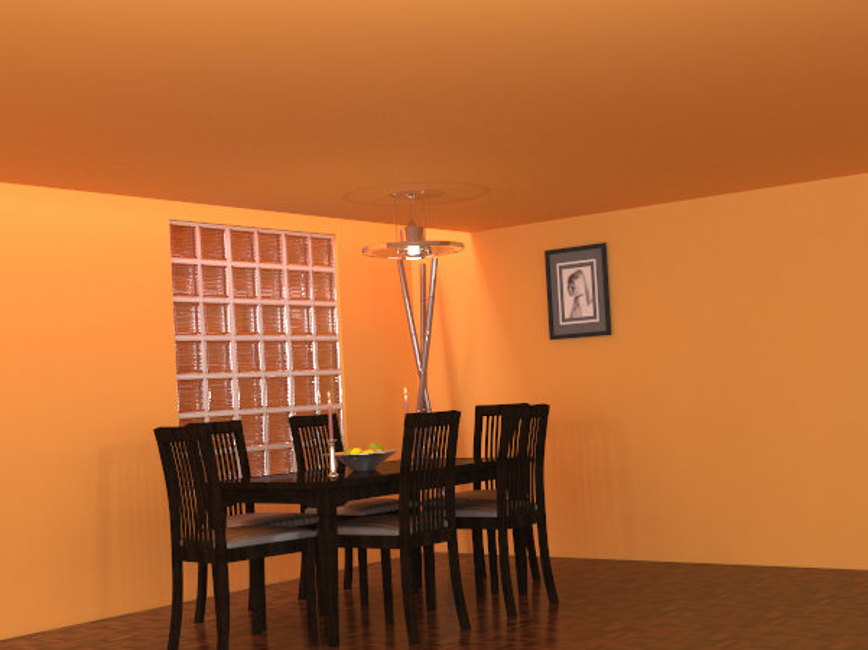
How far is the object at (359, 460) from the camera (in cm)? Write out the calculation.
Endpoints: (332, 454), (394, 452)
True size ≈ 24.7 cm
Size in pixels = sqrt((394 - 332)^2 + (454 - 452)^2) = 62 px
Focal length ≈ 1280 px
Distance from the camera = focal length * true size / size in pixels = 1280 * 24.7 / 62 = 509.9 cm
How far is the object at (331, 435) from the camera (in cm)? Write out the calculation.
Endpoints: (329, 392), (333, 479)
True size ≈ 33.0 cm
Size in pixels = sqrt((333 - 329)^2 + (479 - 392)^2) = 87 px
Distance from the camera = focal length * true size / size in pixels = 1280 * 33.0 / 87 = 485.5 cm
